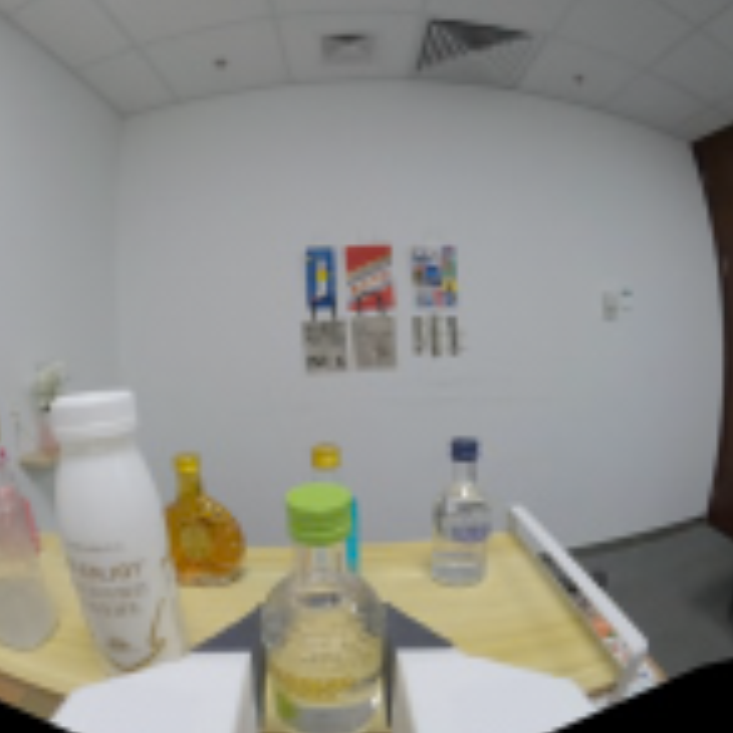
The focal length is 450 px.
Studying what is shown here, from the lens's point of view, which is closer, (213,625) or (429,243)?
(213,625)

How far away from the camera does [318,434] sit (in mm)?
1967

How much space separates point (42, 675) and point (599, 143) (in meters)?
2.794

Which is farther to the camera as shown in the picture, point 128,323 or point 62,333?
point 128,323

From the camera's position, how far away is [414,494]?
2008 millimetres

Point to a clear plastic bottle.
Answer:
(2,554)

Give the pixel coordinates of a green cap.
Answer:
(318, 514)

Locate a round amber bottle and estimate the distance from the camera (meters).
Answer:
[203, 529], 0.261 meters

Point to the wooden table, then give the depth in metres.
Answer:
[504, 615], 0.225 metres

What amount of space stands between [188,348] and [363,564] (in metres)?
1.822

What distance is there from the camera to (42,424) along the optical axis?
1.200 meters

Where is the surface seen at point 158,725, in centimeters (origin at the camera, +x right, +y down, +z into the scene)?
(-3.6, 6.5, 5.2)

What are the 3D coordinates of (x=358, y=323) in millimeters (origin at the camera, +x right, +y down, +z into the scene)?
(-30, -191, 1953)

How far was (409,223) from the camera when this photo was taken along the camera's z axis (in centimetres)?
194.2

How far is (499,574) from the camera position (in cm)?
27.4

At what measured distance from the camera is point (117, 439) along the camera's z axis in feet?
0.512

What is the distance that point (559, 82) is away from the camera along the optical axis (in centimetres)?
176.5

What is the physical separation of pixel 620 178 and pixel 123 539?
267.5cm

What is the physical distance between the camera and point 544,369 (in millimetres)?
2013

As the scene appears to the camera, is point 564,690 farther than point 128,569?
No

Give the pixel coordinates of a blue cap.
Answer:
(464, 449)

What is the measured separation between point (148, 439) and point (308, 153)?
5.197 feet

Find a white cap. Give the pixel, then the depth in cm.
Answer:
(97, 414), 15.0 cm
